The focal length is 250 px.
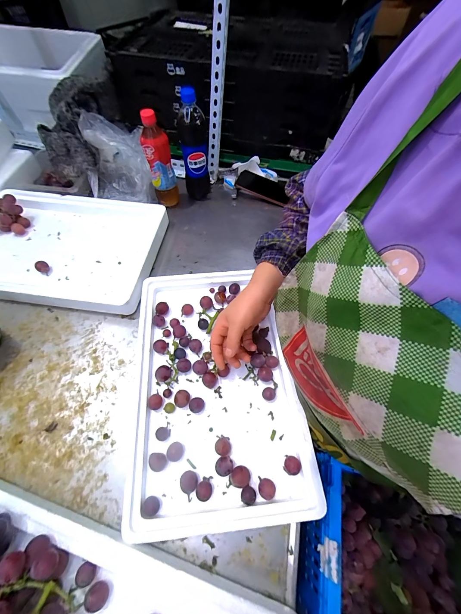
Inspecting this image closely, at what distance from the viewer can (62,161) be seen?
24.98 inches

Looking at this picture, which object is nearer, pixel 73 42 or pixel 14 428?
pixel 14 428

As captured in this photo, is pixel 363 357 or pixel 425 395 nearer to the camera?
pixel 425 395

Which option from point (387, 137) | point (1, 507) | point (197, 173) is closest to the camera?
point (387, 137)

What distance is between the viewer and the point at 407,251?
0.187 meters

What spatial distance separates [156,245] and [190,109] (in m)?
0.303

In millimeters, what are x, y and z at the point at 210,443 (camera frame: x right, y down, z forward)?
(-32, 218, 392)

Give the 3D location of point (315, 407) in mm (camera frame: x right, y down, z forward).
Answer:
(98, 116, 282)

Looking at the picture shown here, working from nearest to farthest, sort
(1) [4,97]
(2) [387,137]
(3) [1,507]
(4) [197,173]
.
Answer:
(2) [387,137] < (3) [1,507] < (4) [197,173] < (1) [4,97]

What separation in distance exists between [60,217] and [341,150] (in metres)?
0.685

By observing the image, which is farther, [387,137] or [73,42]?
[73,42]

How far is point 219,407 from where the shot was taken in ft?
1.371

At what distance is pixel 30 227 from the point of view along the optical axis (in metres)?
0.618

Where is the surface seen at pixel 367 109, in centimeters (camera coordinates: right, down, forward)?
(11.2, -16.2, 20.1)

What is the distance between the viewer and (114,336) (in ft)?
1.632

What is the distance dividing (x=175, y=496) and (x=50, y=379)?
30.5 cm

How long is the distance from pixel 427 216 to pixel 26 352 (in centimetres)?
62.9

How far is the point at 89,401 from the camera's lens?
43.2cm

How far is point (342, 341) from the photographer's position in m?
0.232

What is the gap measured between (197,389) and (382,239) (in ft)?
1.173

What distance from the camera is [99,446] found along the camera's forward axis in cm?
39.5

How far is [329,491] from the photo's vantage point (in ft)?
1.173

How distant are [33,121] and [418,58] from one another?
1.090 m
